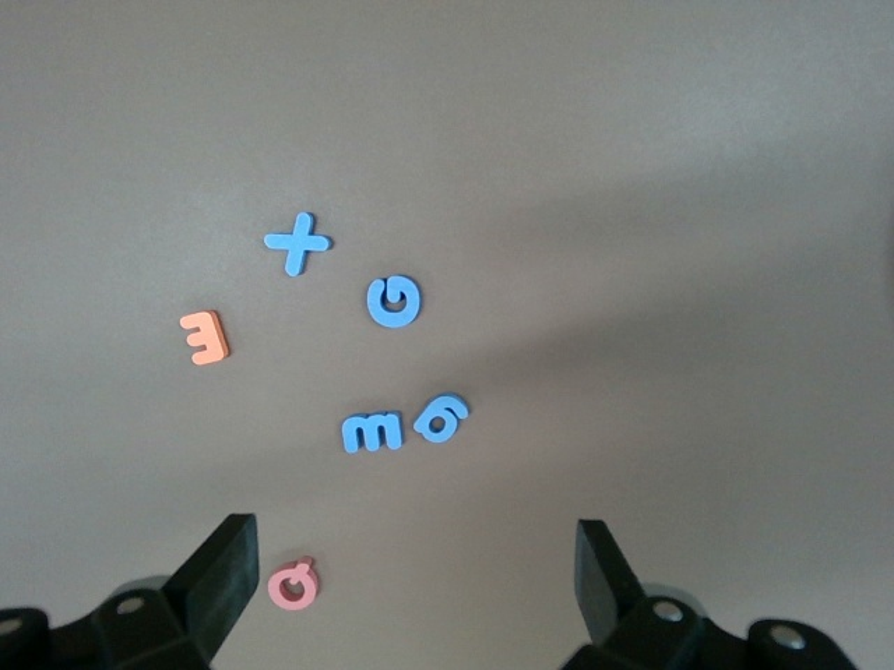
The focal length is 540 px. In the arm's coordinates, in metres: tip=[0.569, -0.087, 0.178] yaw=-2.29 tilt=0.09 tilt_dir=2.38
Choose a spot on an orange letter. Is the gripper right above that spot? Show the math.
Orange letter: pixel (206, 338)
Going straight down, the gripper lands at: (436, 388)
Gap right in the image ≈ -0.141 m
Gap up in the image ≈ 0.036 m
Image right, in the arm's axes = (cos(yaw), sin(yaw)) = (cos(-2.29), sin(-2.29)) = (-0.659, -0.752)
Image up, in the arm's axes = (-sin(yaw), cos(yaw)) = (0.752, -0.659)
Move = gap right · image right + gap up · image up = -0.141 · (-0.659, -0.752) + 0.036 · (0.752, -0.659) = (0.120, 0.082) m
Goal = tip + move = (0.569, -0.087) + (0.120, 0.082) = (0.689, -0.005) m
Length of the move = √(0.120² + 0.082²) = 0.145 m
Lined up (within 0.02 m)? 0.145 ≥ 0.02, so no
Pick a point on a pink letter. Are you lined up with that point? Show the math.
Pink letter: pixel (292, 584)
Going straight down, the gripper lands at: (436, 388)
Gap right in the image ≈ -0.101 m
Gap up in the image ≈ -0.135 m
Image right, in the arm's axes = (cos(yaw), sin(yaw)) = (cos(-2.29), sin(-2.29)) = (-0.659, -0.752)
Image up, in the arm's axes = (-sin(yaw), cos(yaw)) = (0.752, -0.659)
Move = gap right · image right + gap up · image up = -0.101 · (-0.659, -0.752) + (-0.135) · (0.752, -0.659) = (-0.035, 0.165) m
Goal = tip + move = (0.569, -0.087) + (-0.035, 0.165) = (0.534, 0.078) m
Length of the move = √((-0.035)² + 0.165²) = 0.169 m
Lined up (within 0.02 m)? 0.169 ≥ 0.02, so no
